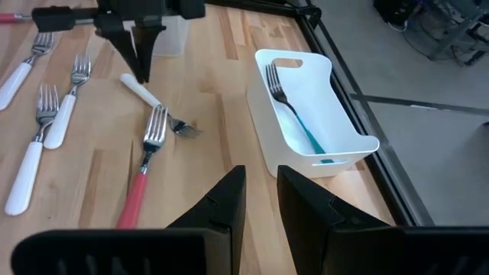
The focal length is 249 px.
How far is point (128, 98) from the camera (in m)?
0.369
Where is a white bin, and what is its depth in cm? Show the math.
Position in the image: (335, 145)
Endpoints: (260, 50), (335, 175)
Apparent size = sqrt((335 - 260)^2 + (175 - 50)^2) = 146 px
True size ≈ 22.0 cm
Distance from the camera = focal length * true size / apparent size = 249 * 22.0 / 146 = 37.5 cm
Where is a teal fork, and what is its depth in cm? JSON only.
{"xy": [294, 115], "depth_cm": 41.4}
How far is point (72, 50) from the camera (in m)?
0.398
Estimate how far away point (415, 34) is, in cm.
295.9
